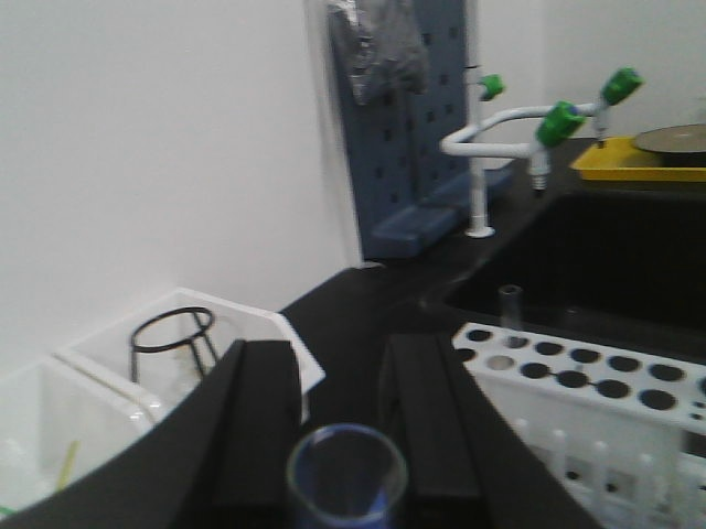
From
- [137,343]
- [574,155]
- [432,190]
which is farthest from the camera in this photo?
[574,155]

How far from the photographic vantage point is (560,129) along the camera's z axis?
2.178ft

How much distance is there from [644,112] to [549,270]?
525 mm

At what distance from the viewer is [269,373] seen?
10.4 centimetres

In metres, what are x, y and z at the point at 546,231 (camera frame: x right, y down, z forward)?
(0.387, -0.020, 1.023)

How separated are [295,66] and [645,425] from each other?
62.3 centimetres

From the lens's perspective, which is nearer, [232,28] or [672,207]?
[232,28]

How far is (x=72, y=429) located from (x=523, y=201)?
2.834 ft

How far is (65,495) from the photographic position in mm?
67

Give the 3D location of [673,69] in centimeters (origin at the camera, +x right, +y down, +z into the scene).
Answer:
(74.0, -38.5, 121.4)

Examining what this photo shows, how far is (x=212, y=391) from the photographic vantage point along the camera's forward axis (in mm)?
91

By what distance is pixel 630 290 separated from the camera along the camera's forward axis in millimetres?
1012

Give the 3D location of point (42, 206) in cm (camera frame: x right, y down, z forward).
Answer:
(-29.8, -3.6, 54.5)

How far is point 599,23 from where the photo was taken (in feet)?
4.151

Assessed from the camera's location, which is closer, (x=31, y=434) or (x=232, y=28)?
(x=31, y=434)

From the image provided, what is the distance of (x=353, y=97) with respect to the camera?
836 millimetres

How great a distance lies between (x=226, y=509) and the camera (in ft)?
0.240

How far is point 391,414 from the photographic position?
101mm

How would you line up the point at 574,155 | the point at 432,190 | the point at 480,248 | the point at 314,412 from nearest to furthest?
the point at 314,412 < the point at 480,248 < the point at 432,190 < the point at 574,155

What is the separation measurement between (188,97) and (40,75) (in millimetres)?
166

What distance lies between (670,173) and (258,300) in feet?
2.550

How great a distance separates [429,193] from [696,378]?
0.690 metres
